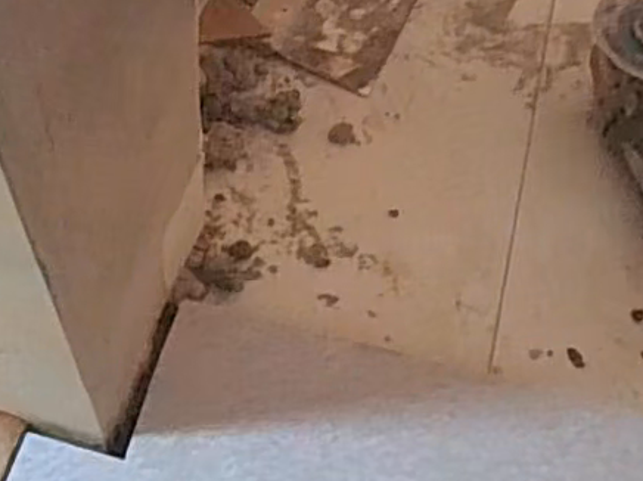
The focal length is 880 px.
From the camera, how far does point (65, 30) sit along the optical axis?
0.269 metres

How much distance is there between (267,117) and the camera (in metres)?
0.675

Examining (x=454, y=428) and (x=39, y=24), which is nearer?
(x=39, y=24)

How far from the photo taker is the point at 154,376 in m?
0.563

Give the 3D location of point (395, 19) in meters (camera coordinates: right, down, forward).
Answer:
(0.063, -0.188, 0.750)

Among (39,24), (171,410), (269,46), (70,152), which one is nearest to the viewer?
(39,24)

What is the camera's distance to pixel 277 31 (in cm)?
71.7

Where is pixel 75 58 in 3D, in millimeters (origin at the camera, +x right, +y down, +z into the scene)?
(-80, -59, 282)

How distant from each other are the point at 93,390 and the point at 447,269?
28.3 cm

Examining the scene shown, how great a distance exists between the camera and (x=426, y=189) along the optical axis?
2.220 feet

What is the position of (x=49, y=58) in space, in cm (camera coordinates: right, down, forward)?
(-8.3, -5.5, 26.2)

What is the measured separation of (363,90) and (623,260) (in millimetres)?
236

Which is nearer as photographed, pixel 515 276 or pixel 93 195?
pixel 93 195

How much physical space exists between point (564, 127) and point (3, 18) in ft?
1.859

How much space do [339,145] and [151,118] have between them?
0.293 meters

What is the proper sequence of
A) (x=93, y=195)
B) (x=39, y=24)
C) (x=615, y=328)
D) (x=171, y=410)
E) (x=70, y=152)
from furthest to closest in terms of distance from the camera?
1. (x=615, y=328)
2. (x=171, y=410)
3. (x=93, y=195)
4. (x=70, y=152)
5. (x=39, y=24)

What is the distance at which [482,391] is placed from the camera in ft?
1.926

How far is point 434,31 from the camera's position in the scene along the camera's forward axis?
29.56 inches

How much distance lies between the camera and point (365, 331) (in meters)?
0.615

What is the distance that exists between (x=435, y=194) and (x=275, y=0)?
213mm

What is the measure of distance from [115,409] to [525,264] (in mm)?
312

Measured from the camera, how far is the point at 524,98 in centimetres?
72.9

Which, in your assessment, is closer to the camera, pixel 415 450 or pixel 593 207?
pixel 415 450
